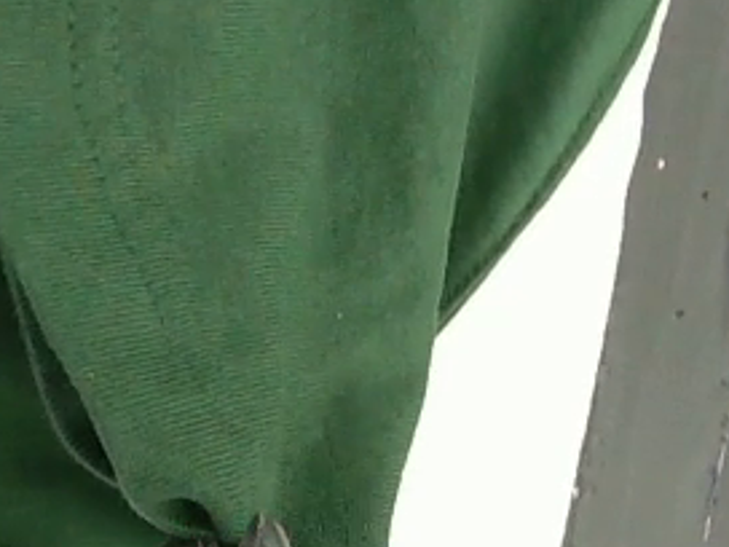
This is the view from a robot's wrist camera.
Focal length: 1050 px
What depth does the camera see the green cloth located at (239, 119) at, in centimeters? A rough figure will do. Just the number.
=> 15
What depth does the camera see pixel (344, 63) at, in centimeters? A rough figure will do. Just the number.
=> 17
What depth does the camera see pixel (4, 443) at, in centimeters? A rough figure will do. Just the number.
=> 17
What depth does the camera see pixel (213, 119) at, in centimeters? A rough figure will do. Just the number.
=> 15
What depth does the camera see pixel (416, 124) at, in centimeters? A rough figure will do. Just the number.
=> 18
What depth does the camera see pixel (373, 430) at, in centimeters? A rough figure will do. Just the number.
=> 17
